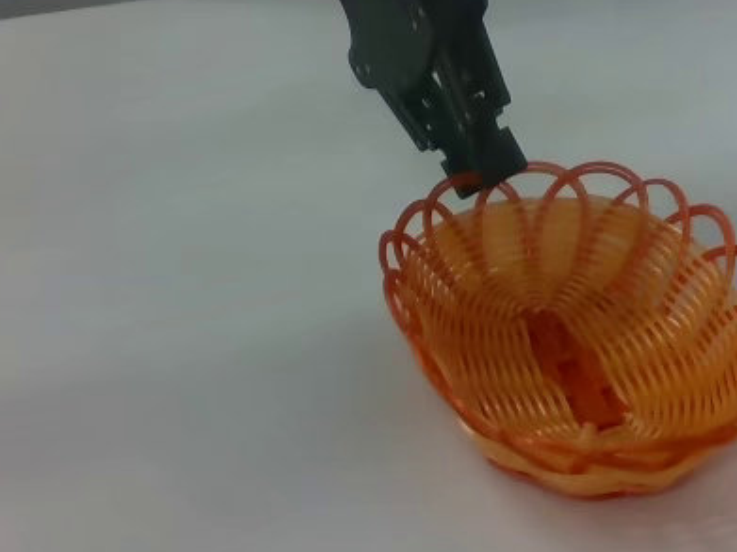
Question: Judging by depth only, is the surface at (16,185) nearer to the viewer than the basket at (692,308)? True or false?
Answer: False

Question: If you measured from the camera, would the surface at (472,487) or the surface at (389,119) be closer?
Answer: The surface at (472,487)

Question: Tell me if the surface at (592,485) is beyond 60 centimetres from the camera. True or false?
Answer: False

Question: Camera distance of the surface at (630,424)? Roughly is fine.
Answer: 36 centimetres

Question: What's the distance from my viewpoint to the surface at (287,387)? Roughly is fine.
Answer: 41 centimetres

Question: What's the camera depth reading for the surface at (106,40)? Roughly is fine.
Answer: 77 centimetres

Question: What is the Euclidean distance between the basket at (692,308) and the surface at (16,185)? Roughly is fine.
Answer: 35 centimetres

